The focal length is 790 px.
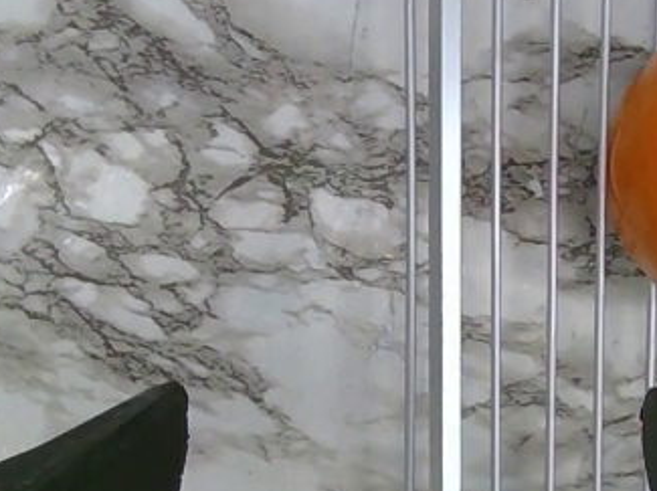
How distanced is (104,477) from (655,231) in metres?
0.22

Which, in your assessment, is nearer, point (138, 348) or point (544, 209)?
point (138, 348)

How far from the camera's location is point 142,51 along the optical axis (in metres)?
0.30

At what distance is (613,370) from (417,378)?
9.9cm

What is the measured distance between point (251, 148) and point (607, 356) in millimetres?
185

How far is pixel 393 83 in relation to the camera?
32.7 cm

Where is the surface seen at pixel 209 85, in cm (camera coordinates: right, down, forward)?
(-4.3, -5.9, 31.1)

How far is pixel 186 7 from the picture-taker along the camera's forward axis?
1.013 ft

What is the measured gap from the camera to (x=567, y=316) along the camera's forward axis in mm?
348

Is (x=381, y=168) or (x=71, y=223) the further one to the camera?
(x=381, y=168)

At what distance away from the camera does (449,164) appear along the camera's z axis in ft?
0.78

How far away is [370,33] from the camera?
0.33 meters

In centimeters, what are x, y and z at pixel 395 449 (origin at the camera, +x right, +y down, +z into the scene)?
(2.8, 8.6, 32.9)

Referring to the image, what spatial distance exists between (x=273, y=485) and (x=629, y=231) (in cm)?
17.2

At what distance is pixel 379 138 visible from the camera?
32.6cm

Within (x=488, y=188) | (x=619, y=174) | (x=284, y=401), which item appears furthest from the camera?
(x=488, y=188)

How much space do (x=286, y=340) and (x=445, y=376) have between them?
0.10 metres

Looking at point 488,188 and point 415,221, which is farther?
point 488,188

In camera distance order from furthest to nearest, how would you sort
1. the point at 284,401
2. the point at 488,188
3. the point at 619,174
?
the point at 488,188 → the point at 284,401 → the point at 619,174

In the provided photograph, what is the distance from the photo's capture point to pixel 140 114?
1.001 feet

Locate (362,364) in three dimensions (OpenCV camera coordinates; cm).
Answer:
(1.5, 4.9, 32.6)

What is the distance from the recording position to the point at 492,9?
0.34 meters

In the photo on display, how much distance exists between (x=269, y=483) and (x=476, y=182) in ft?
0.49
